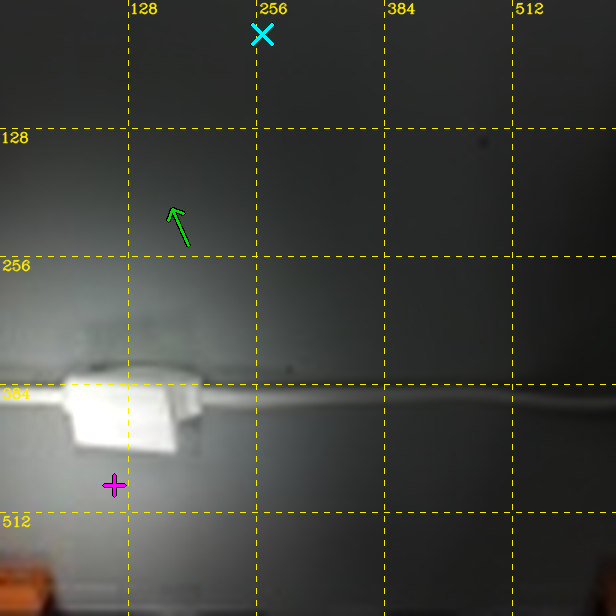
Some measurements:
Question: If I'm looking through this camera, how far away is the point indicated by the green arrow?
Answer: ~0.326 m

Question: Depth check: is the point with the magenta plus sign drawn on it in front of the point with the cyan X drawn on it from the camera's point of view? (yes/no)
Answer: no

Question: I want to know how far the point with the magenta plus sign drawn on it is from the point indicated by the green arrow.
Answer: ~0.133 m

